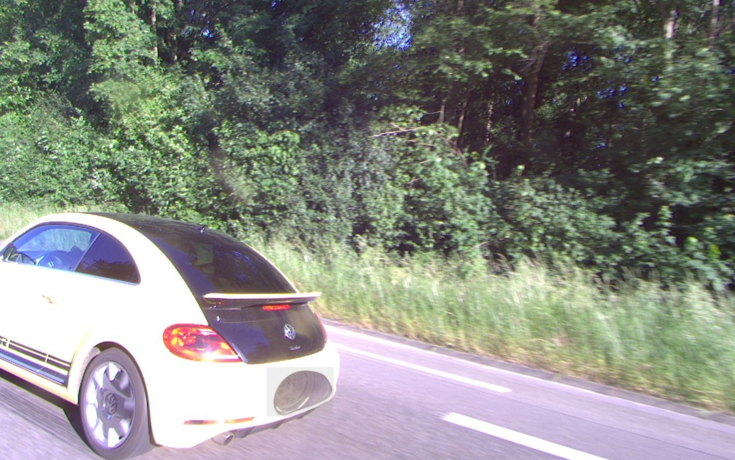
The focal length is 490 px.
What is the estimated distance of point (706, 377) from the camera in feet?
21.5

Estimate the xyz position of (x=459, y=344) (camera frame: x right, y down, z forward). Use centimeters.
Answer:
(146, 176, 794)

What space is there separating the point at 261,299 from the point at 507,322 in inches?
234

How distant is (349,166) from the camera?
501 inches

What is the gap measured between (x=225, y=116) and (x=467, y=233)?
7768 millimetres

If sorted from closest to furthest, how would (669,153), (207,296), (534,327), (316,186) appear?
(207,296)
(534,327)
(669,153)
(316,186)

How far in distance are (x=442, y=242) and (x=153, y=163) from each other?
9.78 meters

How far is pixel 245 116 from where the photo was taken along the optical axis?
14.1m

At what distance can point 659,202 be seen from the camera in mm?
9914

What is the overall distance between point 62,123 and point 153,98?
713 cm

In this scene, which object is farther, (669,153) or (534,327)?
(669,153)

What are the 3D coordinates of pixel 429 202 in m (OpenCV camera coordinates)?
(1.47, -0.64, 11.95)

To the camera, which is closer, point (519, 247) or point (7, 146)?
point (519, 247)

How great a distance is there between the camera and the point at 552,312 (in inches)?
334

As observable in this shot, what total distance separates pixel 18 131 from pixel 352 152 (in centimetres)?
2025

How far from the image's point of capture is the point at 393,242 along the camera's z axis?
12602 mm

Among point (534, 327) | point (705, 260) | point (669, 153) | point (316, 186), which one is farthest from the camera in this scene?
point (316, 186)

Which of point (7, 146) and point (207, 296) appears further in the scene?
point (7, 146)

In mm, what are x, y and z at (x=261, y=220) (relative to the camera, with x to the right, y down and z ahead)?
(-2947, -261, 13525)

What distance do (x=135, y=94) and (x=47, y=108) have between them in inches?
323

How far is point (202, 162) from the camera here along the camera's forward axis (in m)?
14.7

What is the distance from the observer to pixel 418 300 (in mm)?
8987

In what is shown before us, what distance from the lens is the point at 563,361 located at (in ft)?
23.7
